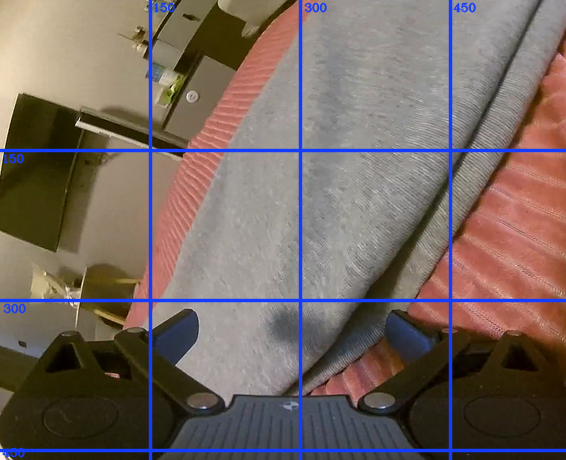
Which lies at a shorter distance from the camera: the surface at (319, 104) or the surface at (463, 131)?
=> the surface at (463, 131)
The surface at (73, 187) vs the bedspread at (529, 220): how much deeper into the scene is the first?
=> 154.2 cm
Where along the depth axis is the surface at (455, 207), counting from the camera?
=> 11.5 cm
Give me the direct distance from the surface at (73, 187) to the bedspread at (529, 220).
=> 216.7 cm
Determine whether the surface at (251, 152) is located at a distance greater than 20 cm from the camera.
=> yes
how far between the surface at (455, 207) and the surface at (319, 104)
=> 12.9 cm
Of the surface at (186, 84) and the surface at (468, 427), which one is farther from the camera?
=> the surface at (186, 84)
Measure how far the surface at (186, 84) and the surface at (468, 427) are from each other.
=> 148.0 cm
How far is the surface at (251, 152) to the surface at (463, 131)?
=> 20.2 cm
